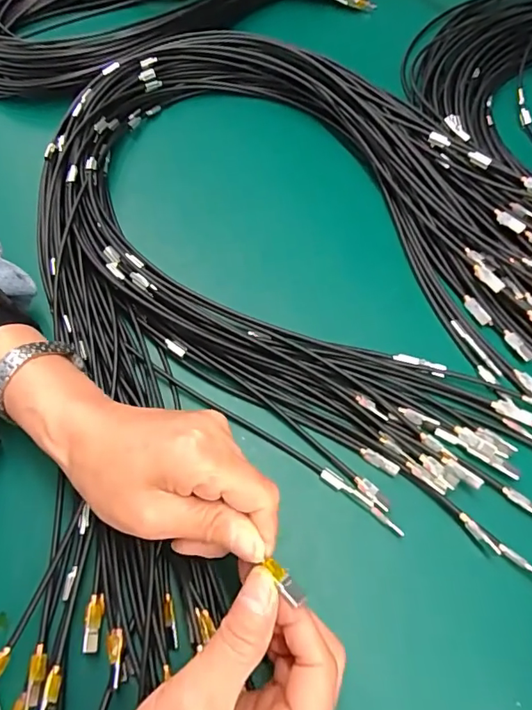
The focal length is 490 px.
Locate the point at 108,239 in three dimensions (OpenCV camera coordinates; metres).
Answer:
(-0.120, -0.088, 0.355)

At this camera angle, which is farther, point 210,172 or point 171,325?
point 210,172

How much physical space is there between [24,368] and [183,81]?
339 mm

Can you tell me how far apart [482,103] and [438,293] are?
0.198 meters

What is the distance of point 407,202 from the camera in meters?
0.389

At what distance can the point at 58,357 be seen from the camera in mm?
288

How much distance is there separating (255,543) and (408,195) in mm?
286

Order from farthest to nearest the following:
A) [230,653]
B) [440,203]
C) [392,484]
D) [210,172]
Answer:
1. [210,172]
2. [440,203]
3. [392,484]
4. [230,653]

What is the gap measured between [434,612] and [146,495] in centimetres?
17.3

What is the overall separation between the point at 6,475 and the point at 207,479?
0.176 metres

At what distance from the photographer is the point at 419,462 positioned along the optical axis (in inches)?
12.78

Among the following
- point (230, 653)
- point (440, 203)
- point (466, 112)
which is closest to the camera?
point (230, 653)

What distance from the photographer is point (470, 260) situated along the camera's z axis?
370 mm

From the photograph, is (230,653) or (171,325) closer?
(230,653)

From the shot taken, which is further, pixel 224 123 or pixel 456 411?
pixel 224 123

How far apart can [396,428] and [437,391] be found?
0.042 metres

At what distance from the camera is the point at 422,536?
0.315 metres

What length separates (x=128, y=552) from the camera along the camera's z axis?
29.6 cm

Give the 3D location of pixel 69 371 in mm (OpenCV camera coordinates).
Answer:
(-117, 9, 284)

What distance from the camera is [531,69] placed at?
0.496 metres

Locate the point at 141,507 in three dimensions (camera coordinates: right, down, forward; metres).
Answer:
(-0.058, 0.067, 0.232)

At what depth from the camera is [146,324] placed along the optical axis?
349mm

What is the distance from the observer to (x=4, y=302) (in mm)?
292
